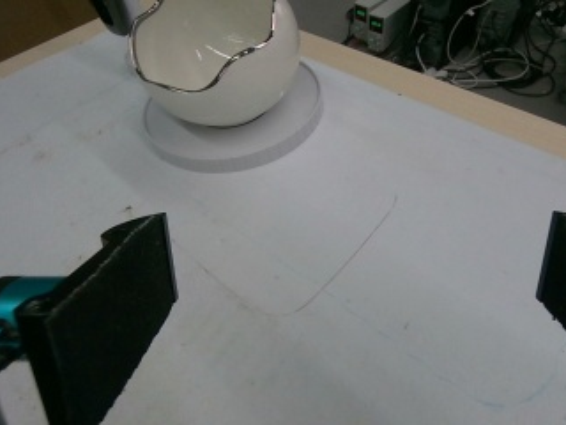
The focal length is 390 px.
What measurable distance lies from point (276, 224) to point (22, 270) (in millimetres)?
186

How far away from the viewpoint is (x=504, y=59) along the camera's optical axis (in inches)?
57.56

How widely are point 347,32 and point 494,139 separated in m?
1.61

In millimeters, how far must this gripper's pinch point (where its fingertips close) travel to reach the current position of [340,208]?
172

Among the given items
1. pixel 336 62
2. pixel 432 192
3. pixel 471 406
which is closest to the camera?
pixel 471 406

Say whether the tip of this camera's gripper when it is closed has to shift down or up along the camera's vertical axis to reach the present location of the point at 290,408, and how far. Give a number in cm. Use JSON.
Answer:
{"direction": "down", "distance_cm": 9.8}

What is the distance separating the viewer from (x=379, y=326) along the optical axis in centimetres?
22.2

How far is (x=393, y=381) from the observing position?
0.20 metres

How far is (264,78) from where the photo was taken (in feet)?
0.94

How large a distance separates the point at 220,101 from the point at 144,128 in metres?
0.10

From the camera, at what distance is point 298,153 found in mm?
326

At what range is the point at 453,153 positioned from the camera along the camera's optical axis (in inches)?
11.79

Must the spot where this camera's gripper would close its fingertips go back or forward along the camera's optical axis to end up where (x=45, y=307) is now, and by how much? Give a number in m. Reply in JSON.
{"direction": "back", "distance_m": 0.053}

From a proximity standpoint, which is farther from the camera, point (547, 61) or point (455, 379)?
point (547, 61)

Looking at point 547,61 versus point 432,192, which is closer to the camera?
point 432,192

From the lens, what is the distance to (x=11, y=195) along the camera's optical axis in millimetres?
344

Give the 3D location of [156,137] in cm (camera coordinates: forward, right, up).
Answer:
(34.5, -10.9, 6.6)

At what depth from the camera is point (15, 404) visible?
0.23 meters

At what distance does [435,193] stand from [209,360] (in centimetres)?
19.1

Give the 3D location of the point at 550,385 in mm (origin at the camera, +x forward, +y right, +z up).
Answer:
(189, 140, -90)

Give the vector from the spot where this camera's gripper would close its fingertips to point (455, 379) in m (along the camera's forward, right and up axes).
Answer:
(0.087, 0.074, -0.083)

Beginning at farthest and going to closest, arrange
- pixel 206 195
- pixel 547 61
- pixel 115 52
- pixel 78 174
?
pixel 547 61 > pixel 115 52 > pixel 78 174 > pixel 206 195

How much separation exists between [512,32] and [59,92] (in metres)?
1.62

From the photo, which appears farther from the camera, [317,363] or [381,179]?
[381,179]

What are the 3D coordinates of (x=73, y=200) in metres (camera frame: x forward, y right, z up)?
(0.328, -0.171, 0.009)

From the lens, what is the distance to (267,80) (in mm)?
291

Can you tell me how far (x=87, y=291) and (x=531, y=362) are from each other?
0.731 feet
